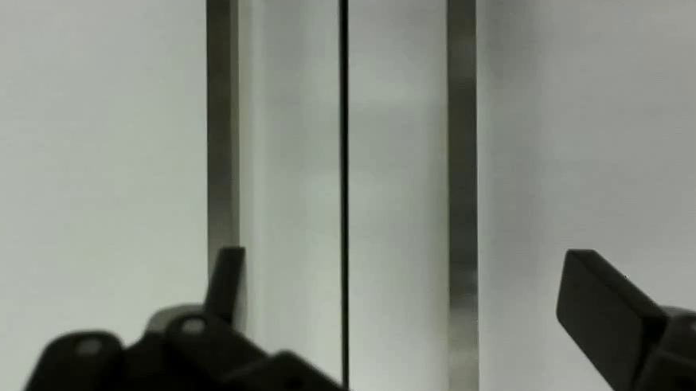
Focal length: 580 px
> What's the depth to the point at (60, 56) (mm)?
About 313 millimetres.
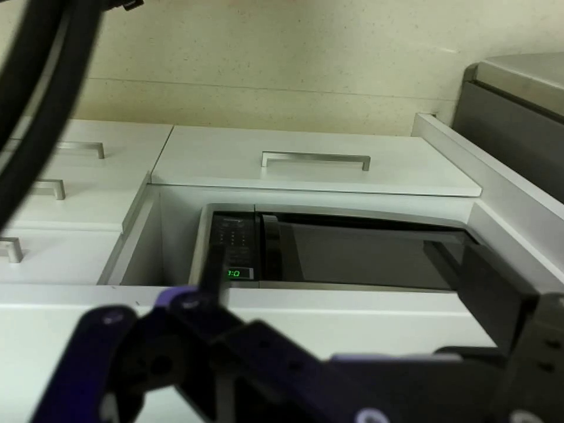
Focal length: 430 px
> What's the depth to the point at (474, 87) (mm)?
About 1180 millimetres.
